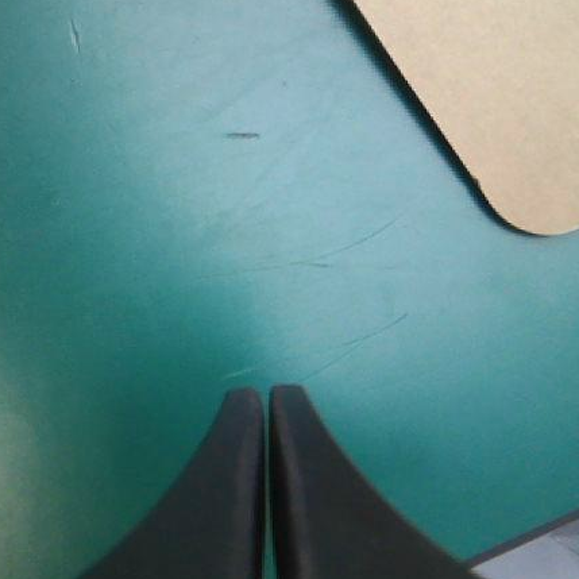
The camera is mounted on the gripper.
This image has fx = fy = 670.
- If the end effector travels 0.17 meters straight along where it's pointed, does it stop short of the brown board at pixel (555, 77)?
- no
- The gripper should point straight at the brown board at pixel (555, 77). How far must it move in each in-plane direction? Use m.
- right 0.082 meters and up 0.053 meters
